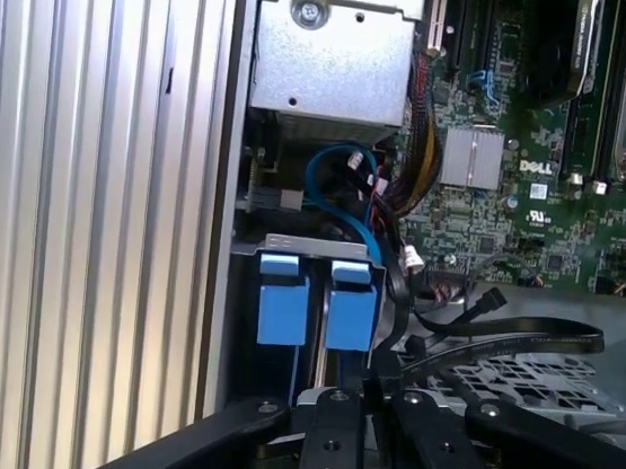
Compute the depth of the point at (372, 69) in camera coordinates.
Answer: 18 centimeters.
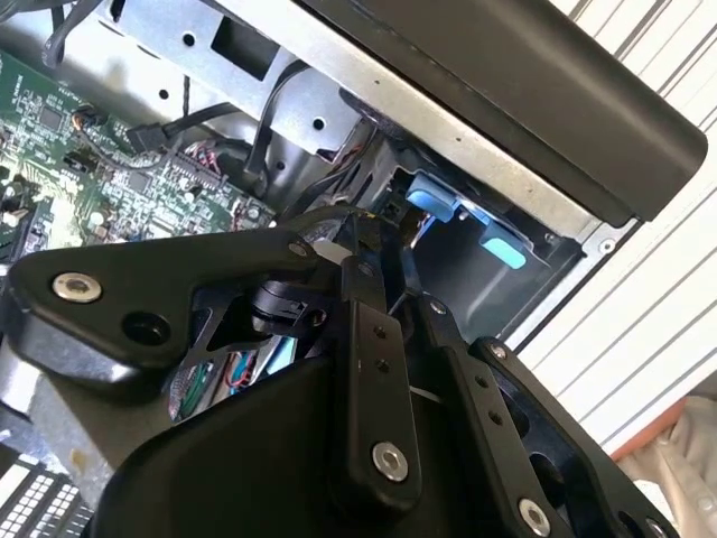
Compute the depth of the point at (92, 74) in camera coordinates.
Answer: 27 centimeters.
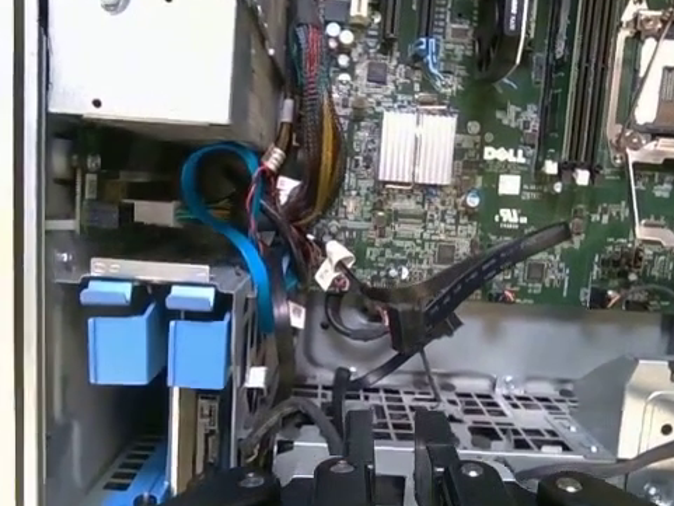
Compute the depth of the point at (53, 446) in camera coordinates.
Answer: 22 centimeters.
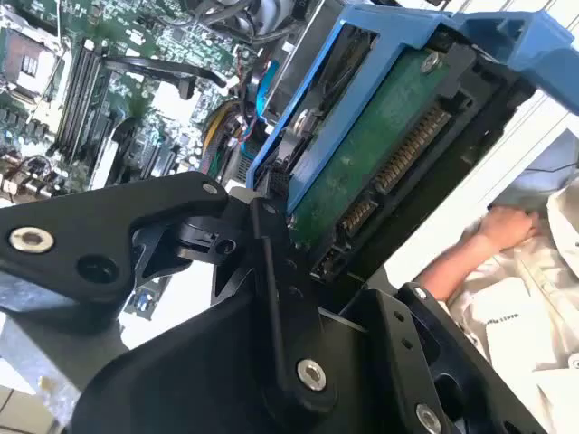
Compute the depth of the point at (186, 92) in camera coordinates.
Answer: 24 centimeters.
